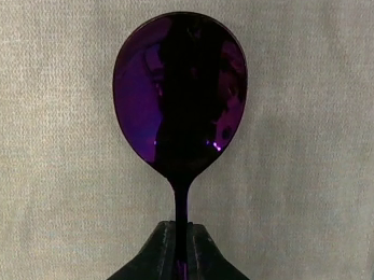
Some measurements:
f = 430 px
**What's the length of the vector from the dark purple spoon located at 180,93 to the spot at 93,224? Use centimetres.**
About 6.4 cm

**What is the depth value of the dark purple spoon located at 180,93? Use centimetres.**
About 12.1 cm

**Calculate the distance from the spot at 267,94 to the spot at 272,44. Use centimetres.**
About 1.7 cm

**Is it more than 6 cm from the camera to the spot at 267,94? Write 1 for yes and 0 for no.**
1

